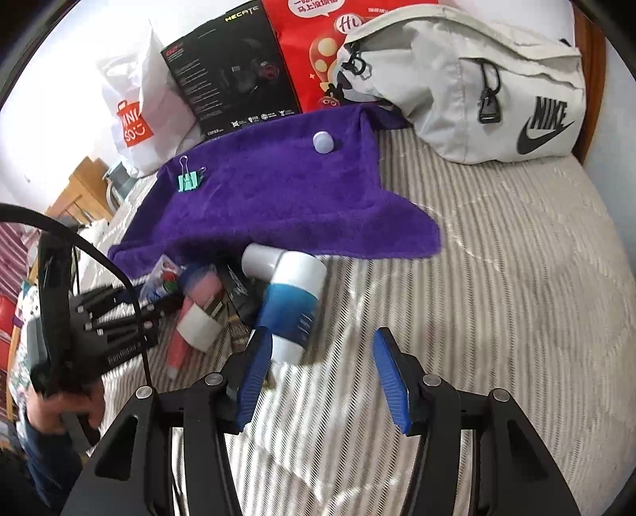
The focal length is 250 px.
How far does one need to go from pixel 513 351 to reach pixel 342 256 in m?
0.156

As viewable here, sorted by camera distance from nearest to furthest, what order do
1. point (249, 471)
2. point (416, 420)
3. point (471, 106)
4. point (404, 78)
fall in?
point (416, 420) < point (249, 471) < point (471, 106) < point (404, 78)

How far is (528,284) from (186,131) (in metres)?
0.579

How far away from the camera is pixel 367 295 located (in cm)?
17.8

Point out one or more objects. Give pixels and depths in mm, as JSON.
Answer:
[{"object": "white-and-blue bottle", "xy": [292, 302], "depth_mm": 156}]

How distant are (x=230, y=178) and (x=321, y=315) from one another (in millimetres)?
232

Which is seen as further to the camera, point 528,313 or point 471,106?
point 471,106

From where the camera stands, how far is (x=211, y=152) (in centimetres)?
32.6

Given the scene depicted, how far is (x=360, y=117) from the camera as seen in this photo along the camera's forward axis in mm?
253

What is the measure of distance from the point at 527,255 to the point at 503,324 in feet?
0.238

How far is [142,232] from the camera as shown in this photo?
0.276m

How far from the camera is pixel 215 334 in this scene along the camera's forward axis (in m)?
0.181

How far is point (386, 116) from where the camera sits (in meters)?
0.266

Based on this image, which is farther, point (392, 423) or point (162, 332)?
point (162, 332)

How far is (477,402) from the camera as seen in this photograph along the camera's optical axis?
0.065 meters

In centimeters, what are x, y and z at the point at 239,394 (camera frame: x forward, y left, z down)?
(7.1, 2.8, 4.1)

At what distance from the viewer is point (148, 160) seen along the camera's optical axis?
0.383 metres

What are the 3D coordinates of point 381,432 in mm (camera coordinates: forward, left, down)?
(127, -37, 103)
